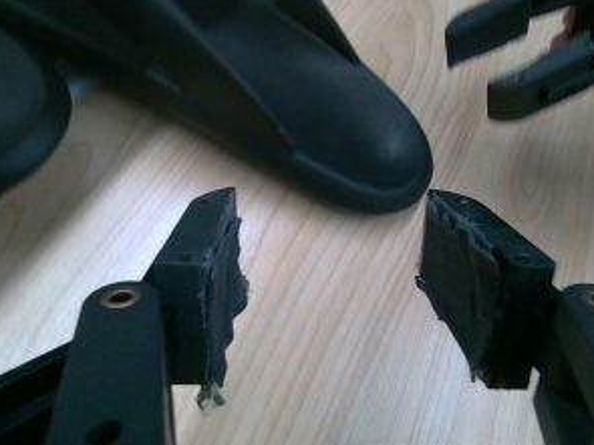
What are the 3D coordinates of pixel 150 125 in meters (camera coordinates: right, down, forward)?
(-0.076, -0.050, 0.222)

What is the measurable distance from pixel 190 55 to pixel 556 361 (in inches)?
6.62

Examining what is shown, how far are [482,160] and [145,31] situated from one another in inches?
8.24

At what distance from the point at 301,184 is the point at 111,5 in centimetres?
11.5

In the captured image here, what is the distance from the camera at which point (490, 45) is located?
0.680 feet

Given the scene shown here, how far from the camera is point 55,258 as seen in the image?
7.10 inches

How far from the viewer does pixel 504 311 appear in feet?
0.250

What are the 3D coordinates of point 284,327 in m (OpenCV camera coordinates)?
(-0.005, 0.046, 0.195)

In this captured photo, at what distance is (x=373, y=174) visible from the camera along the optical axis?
21.7 centimetres

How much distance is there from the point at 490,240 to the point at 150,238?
0.503 feet

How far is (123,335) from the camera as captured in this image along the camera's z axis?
0.063 m

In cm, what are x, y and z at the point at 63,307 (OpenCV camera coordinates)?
(-9.4, 3.4, 17.3)

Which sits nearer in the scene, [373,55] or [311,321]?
[311,321]

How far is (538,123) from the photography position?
1.021 ft

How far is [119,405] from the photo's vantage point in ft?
0.169

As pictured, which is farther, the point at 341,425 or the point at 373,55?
the point at 373,55

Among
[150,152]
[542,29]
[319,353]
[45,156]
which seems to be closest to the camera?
[45,156]

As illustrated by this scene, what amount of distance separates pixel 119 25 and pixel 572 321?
0.650 ft

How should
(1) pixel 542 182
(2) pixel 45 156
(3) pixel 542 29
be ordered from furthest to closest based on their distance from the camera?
(3) pixel 542 29, (1) pixel 542 182, (2) pixel 45 156

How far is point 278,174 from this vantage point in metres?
0.230

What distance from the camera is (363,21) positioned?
0.309 m

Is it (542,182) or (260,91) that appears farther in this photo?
(542,182)

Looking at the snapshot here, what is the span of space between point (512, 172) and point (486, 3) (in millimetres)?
117
